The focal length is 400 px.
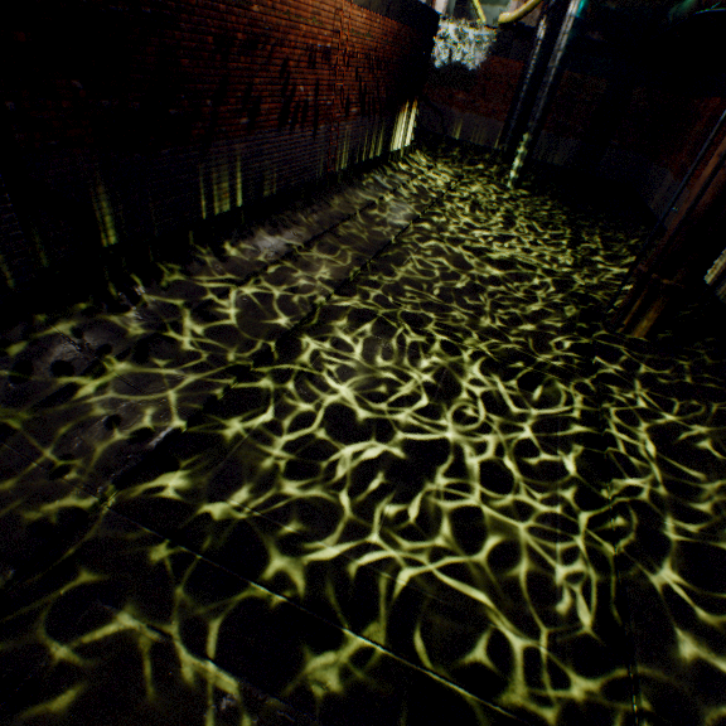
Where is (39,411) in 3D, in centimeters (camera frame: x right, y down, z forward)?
(-335, 51, 431)

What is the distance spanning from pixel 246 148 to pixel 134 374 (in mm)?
4991

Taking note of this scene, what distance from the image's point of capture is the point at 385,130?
13.9 meters

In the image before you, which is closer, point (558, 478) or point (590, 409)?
point (558, 478)

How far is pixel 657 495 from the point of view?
4.87 metres

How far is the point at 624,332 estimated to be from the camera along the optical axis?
26.9ft

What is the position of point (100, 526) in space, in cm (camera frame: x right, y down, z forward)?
(-241, 150, 377)

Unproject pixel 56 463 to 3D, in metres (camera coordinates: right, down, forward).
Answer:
(-2.99, 0.98, 4.04)

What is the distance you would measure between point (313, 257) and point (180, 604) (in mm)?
6684

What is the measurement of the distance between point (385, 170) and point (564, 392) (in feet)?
35.0

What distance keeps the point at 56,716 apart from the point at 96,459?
6.77 feet

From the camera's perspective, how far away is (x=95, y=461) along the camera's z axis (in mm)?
4146

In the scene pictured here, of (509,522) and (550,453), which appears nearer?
(509,522)

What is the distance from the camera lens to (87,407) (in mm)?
4549

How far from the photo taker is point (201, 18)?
19.3 feet

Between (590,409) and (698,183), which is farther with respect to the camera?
(698,183)

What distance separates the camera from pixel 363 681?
312 cm

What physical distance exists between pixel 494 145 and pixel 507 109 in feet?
5.21

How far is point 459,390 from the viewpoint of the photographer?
21.0ft

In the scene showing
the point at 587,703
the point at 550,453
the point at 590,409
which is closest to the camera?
the point at 587,703

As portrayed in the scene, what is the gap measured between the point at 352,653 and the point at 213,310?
4.93m

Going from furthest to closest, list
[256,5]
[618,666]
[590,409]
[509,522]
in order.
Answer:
[256,5]
[590,409]
[509,522]
[618,666]

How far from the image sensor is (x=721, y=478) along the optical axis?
495 centimetres
